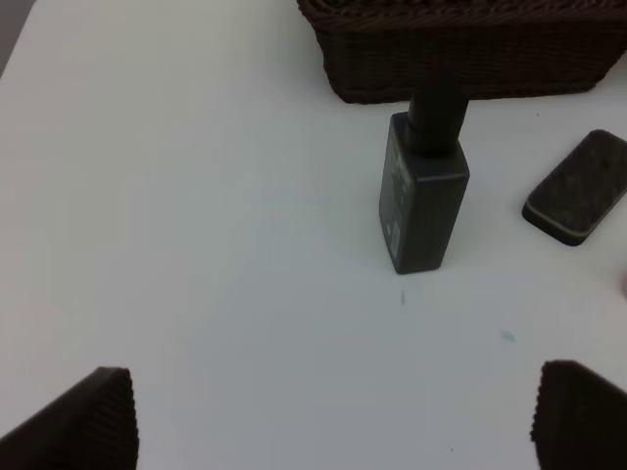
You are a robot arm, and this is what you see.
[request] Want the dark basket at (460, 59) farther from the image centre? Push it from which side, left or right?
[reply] left
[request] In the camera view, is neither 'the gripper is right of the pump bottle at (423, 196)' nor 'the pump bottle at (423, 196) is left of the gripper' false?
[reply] no
